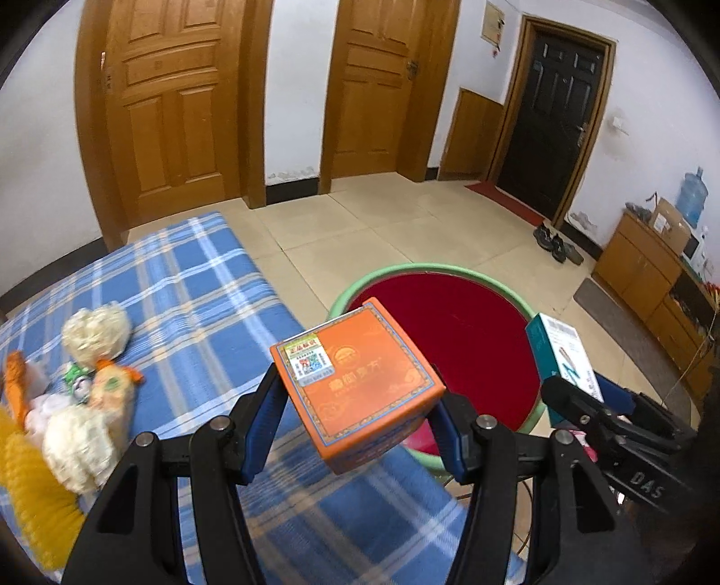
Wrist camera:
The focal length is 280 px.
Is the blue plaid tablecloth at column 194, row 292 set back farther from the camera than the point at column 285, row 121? no
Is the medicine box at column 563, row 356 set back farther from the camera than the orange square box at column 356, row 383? yes
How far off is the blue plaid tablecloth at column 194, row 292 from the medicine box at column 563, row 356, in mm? 311 millimeters
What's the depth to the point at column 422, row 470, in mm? That's 152 millimeters.
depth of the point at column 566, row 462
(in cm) 4.9 centimeters or so.
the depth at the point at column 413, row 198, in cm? 184.1 centimeters, roughly.
